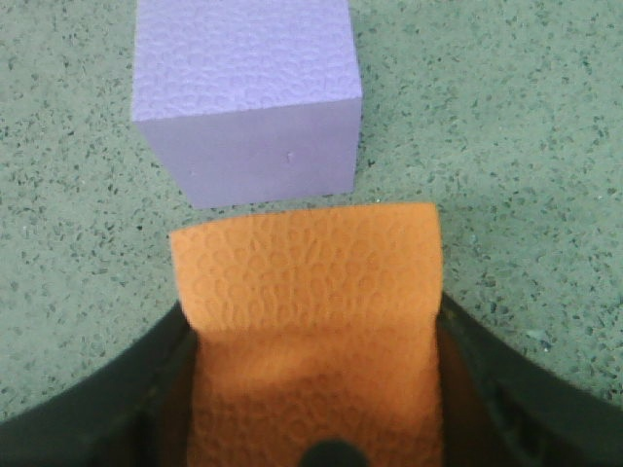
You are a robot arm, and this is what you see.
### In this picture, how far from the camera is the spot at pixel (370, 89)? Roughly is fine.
About 19 cm from the camera.

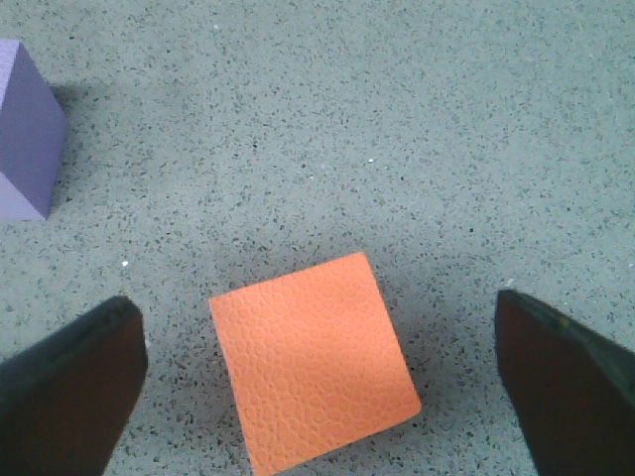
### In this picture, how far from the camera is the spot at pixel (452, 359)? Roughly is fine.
About 23 cm from the camera.

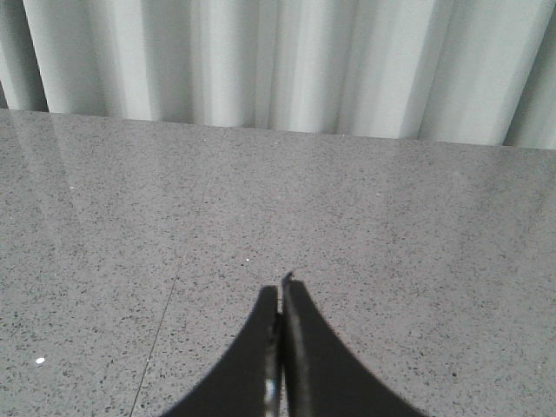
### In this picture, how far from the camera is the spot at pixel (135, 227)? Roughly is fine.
About 46 cm from the camera.

